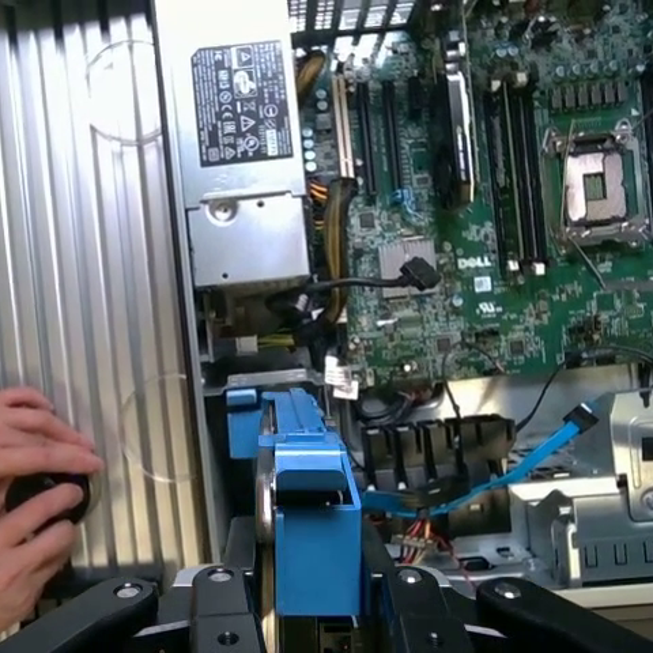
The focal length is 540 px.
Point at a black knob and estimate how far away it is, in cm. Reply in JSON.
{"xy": [23, 489], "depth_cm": 41.9}
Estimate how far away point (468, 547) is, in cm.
35.5
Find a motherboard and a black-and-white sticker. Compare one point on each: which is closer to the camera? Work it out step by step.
Motherboard: pixel (516, 139), depth ≈ 42.2 cm
Black-and-white sticker: pixel (241, 89), depth ≈ 28.9 cm
Depths: 28.9 < 42.2
Closer: black-and-white sticker
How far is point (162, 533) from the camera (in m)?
0.470
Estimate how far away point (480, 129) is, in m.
0.427
